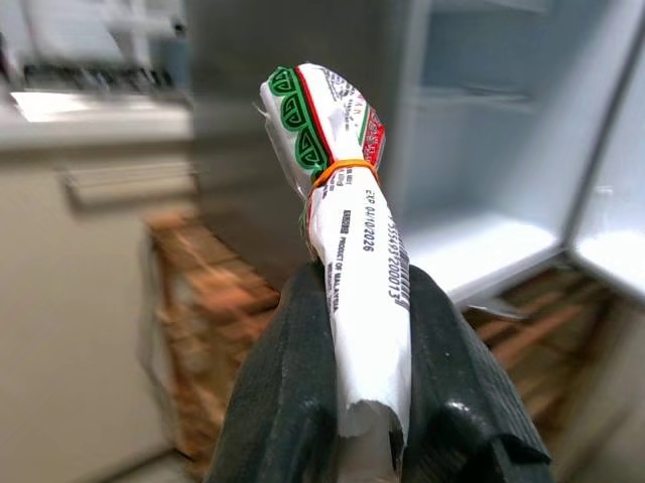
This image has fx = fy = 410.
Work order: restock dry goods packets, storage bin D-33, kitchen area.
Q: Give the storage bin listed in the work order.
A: Bin D-33
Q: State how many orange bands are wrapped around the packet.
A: There is one orange band around the packet.
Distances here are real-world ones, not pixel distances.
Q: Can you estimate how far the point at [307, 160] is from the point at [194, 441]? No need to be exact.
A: 83 centimetres
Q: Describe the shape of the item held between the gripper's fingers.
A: It is long and narrow, rolled into a rough tube with a wider, folded top end.
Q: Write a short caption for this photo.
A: Gripper holding a rolled-up packet in a kitchen
